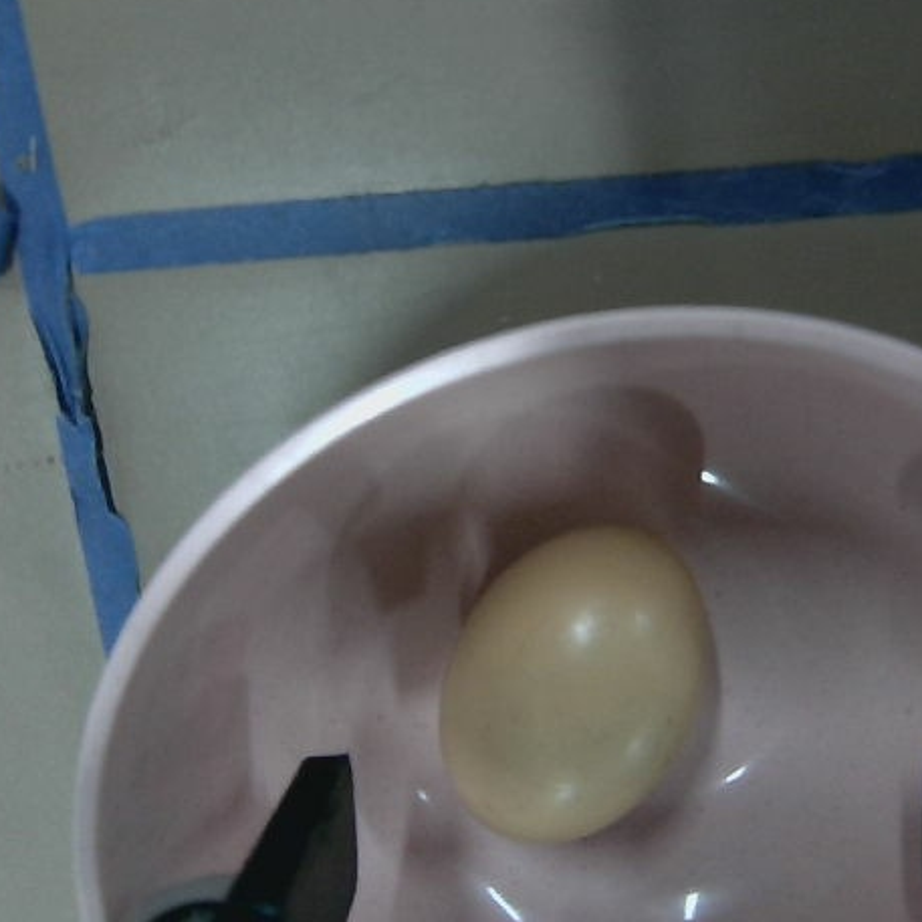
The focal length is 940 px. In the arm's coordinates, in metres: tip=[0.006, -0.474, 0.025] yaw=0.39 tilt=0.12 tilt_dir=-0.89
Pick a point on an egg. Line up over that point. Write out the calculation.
Egg: at (582, 678)
Going straight down, the gripper lands at: (632, 776)
Error right in the image ≈ -0.009 m
Error up in the image ≈ 0.023 m
Image right, in the arm's axes = (cos(yaw), sin(yaw)) = (cos(0.39), sin(0.39)) = (0.925, 0.380)
Image up, in the arm's axes = (-sin(yaw), cos(yaw)) = (-0.380, 0.925)
Move = error right * image right + error up * image up = -0.009 * (0.925, 0.380) + 0.023 * (-0.380, 0.925) = (-0.017, 0.018) m
New position = tip + move = (0.006, -0.474) + (-0.017, 0.018) = (-0.011, -0.456) m
Length of the move = sqrt((-0.017)^2 + 0.018^2) = 0.025 m
Already lined up (within 0.02 m)? 0.025 >= 0.02, so no
